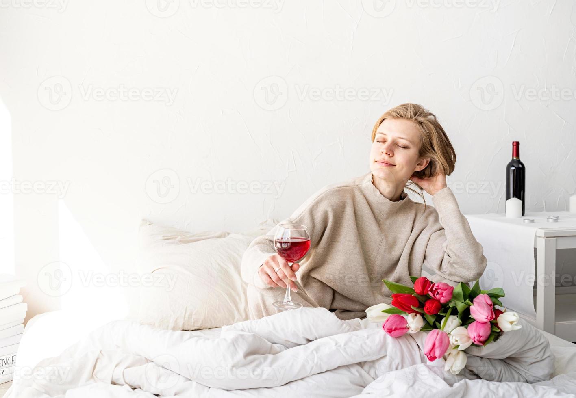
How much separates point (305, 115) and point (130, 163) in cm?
76

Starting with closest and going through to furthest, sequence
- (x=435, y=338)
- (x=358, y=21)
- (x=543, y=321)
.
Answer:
(x=435, y=338) → (x=543, y=321) → (x=358, y=21)

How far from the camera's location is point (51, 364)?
4.02 ft

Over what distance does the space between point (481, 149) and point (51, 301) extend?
2.03 metres

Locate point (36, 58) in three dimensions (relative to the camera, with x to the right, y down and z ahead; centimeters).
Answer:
(-100, -56, 205)

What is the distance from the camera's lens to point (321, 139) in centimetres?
226

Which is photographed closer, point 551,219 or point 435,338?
point 435,338

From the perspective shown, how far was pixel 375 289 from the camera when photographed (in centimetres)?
158

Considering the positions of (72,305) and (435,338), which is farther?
(72,305)

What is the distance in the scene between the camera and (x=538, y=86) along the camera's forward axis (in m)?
2.51

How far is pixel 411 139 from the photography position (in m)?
1.54

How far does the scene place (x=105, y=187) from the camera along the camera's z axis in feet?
6.93

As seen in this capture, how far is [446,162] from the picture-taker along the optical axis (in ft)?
5.17

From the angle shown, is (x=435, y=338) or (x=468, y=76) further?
(x=468, y=76)

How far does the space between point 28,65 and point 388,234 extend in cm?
155

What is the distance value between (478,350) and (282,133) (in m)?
1.34

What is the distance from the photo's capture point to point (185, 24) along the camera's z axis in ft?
7.00

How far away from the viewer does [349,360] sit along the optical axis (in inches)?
42.7

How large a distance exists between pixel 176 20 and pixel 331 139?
0.82 m

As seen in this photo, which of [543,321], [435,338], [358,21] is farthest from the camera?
[358,21]

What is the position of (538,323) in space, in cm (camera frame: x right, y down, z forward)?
(94, 47, 194)

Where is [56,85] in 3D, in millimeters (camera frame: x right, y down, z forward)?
(-924, -455, 2061)

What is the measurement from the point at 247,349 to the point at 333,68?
4.97ft
